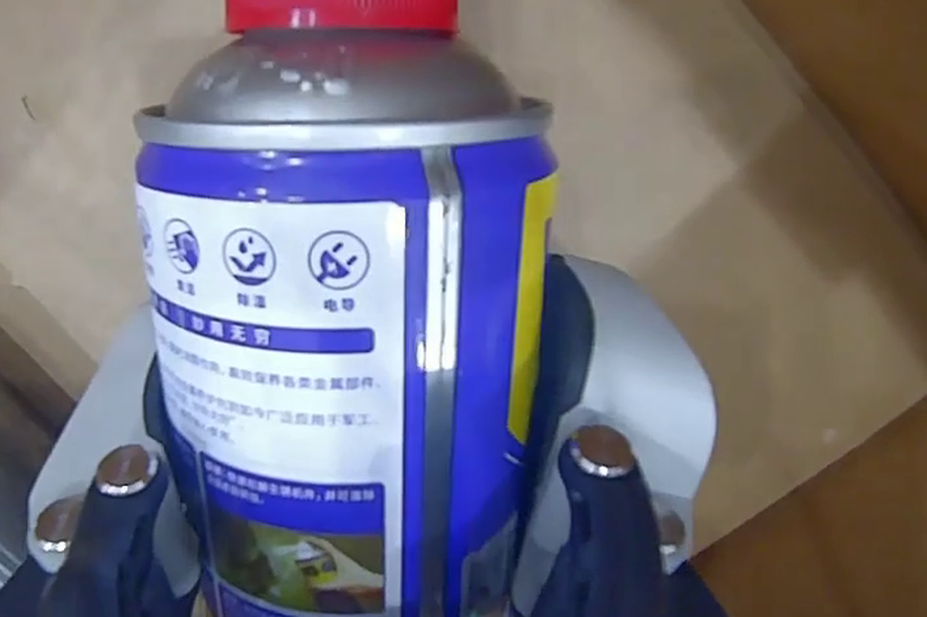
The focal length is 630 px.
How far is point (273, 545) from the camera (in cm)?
8.2
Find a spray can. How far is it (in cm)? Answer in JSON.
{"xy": [345, 185], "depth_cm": 6.5}
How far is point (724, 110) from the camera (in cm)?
12.1
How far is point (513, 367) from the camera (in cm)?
8.0
